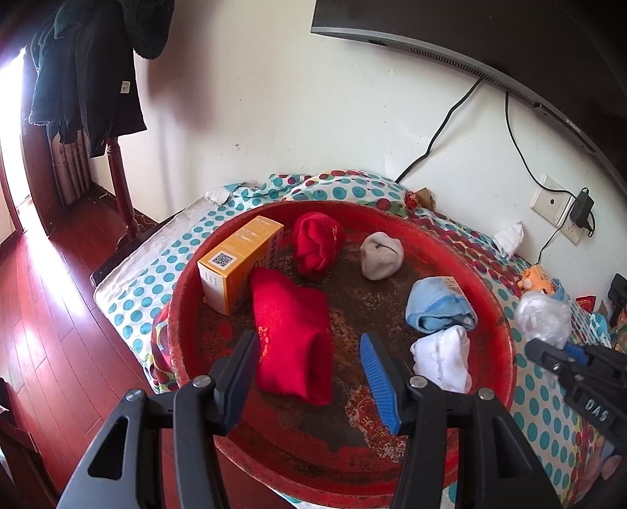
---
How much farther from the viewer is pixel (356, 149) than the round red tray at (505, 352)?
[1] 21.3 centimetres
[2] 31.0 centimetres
2
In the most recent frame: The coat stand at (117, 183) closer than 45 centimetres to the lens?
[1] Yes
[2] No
2
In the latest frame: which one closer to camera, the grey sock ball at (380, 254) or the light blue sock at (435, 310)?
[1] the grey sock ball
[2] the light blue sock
2
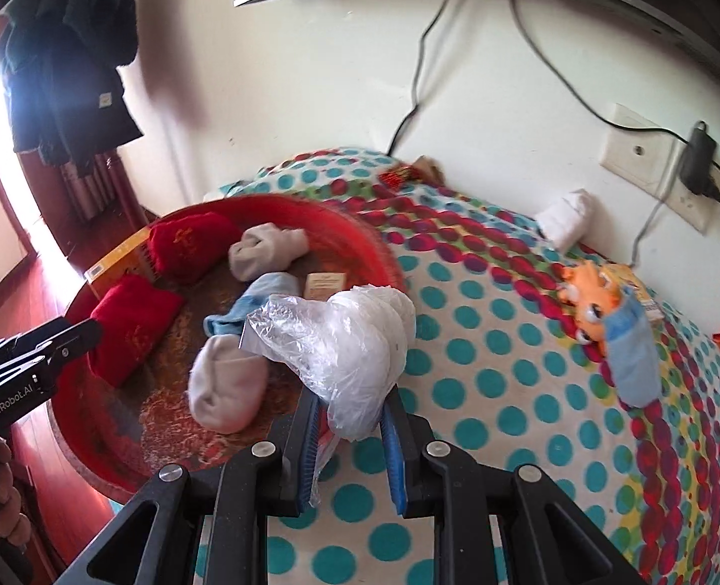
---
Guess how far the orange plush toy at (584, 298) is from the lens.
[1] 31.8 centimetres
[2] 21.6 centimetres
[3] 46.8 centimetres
2
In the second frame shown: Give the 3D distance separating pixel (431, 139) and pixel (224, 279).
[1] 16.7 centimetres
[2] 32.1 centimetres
2
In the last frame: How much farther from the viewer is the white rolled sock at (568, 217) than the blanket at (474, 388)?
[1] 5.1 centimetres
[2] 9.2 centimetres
2
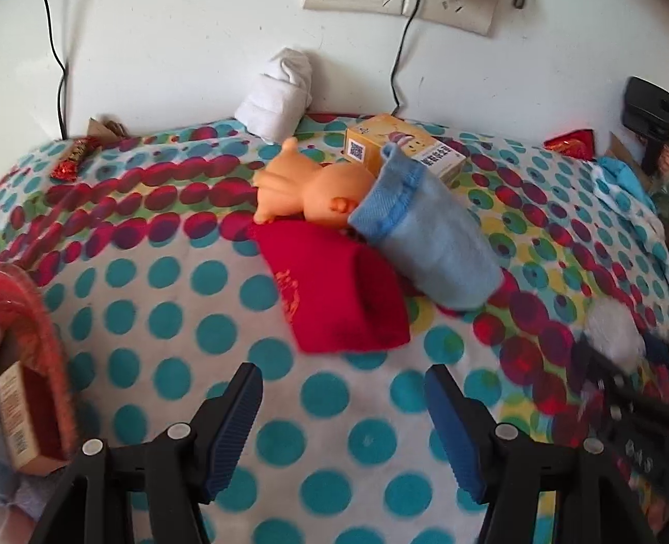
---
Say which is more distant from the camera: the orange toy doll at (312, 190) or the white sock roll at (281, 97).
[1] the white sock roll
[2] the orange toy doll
1
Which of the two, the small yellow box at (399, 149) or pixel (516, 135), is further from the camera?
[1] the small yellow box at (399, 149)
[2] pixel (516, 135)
2
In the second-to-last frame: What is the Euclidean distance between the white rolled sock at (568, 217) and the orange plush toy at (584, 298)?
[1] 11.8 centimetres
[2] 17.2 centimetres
1
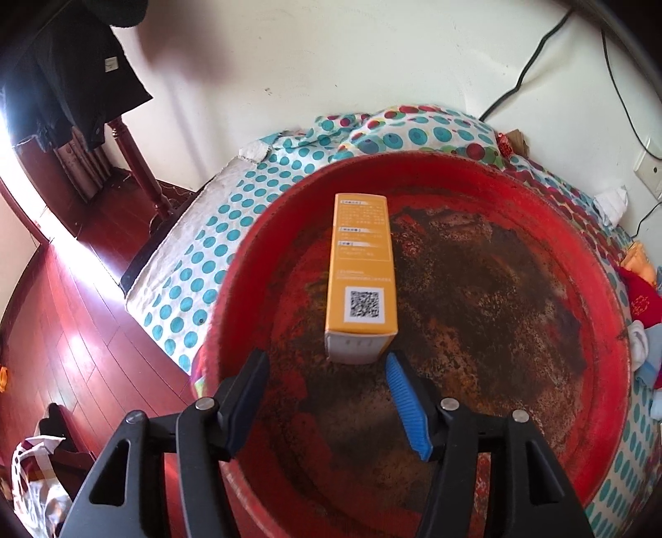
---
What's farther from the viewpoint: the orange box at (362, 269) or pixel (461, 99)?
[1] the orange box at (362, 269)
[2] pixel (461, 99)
2
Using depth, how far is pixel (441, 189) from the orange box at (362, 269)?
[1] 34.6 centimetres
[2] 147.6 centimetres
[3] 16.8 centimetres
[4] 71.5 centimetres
3
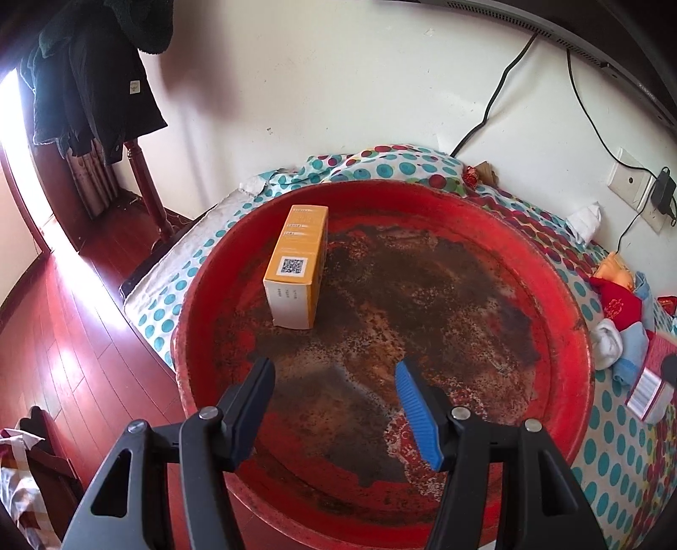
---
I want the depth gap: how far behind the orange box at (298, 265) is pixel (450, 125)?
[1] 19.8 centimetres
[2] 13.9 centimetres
1
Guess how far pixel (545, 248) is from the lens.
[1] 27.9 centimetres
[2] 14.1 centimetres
1
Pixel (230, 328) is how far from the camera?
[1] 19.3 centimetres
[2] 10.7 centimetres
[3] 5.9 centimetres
1
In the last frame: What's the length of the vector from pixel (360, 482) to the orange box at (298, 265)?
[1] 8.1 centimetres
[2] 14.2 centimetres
2
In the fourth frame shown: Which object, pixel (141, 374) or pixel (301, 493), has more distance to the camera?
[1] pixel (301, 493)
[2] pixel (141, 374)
2
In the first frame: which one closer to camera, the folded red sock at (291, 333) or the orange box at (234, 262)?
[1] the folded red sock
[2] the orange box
1
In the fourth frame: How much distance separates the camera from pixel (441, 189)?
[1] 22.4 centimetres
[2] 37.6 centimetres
1
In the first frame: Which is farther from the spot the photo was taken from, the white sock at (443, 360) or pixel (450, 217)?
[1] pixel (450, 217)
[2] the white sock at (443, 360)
1
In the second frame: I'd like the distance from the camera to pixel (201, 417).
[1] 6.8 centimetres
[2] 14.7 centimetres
2
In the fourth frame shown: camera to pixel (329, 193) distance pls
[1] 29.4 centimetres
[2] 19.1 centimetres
2
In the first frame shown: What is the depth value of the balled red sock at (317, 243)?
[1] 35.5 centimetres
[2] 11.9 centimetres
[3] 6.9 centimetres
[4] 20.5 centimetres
4
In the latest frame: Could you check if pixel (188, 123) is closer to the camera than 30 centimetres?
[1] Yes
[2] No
2
